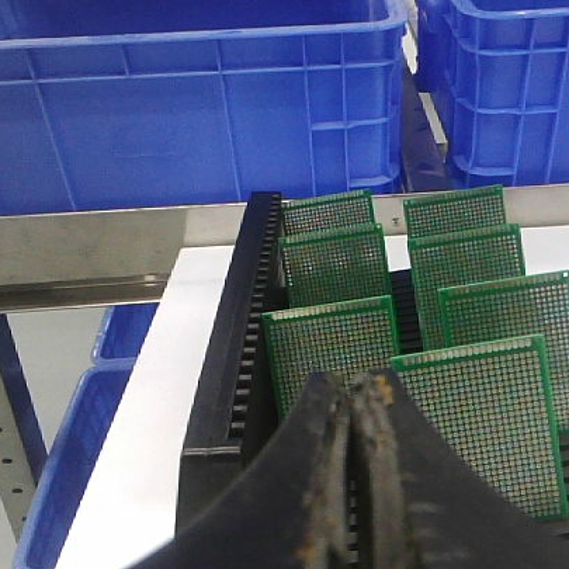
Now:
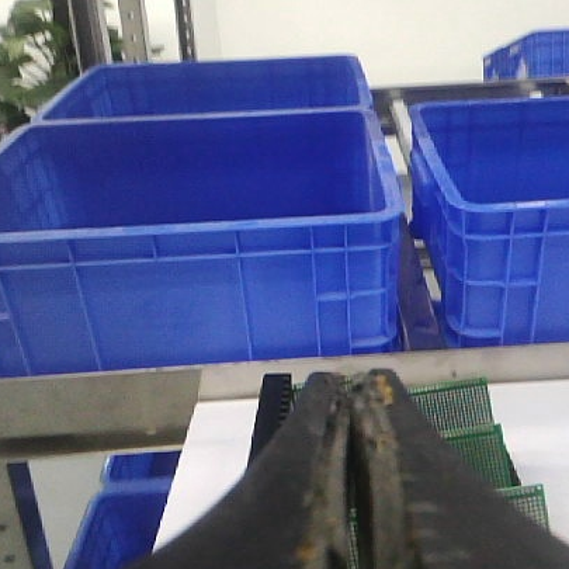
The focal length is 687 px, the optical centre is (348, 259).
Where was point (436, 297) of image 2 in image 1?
[441, 141]
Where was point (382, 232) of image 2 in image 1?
[384, 45]
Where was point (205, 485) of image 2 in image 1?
[189, 318]
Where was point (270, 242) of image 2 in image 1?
[257, 57]
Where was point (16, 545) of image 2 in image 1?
[2, 415]
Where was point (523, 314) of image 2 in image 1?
[539, 148]
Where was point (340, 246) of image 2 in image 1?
[336, 63]
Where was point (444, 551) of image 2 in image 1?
on the gripper
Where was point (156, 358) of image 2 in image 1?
[136, 199]
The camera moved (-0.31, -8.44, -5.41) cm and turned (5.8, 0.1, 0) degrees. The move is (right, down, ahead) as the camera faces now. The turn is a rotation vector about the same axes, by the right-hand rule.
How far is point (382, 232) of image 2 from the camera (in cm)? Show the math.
Match in image 1: (384, 45)
Lens distortion: small
Corrected for the turn = (384, 45) rotated by (-5.8, -0.1, 0) degrees = (382, 119)
Parallax in y = 119 - 232 = -113 px
Pixels from centre = 119 - 259 = -140 px
Depth = (focal length * move down - pixels from centre * move ahead) / parallax = (687 * (-8.44) - (-140) * (-5.41)) / (-113) = (-5798.28 - 757.4) / (-113) = -6555.68 / (-113) = 58.0 cm
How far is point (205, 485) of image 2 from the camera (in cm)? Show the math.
Match in image 1: (189, 318)
Lens distortion: small
Corrected for the turn = (189, 318) rotated by (-5.8, -0.1, 0) degrees = (186, 389)
Parallax in y = 389 - 485 = -96 px
Pixels from centre = 389 - 259 = 130 px
Depth = (focal length * move down - pixels from centre * move ahead) / parallax = (687 * (-8.44) - 130 * (-5.41)) / (-96) = (-5798.28 - (-703.3)) / (-96) = -5094.98 / (-96) = 53.1 cm
